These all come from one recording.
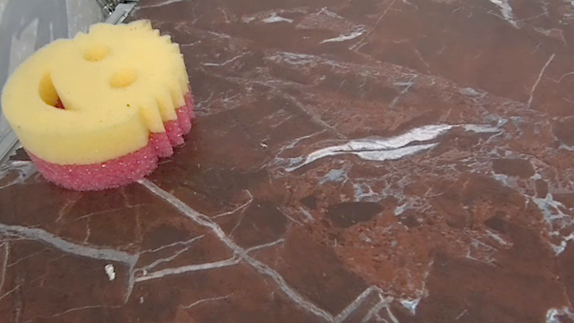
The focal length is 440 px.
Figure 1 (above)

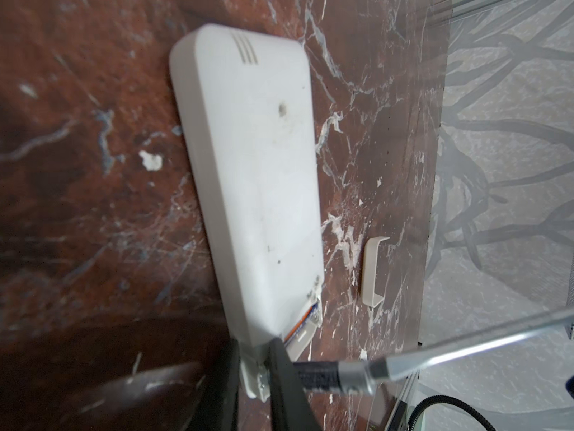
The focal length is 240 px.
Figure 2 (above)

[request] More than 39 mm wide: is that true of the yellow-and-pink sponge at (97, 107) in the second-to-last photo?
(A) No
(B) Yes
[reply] B
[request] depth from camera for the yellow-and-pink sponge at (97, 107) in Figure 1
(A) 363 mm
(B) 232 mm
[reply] B
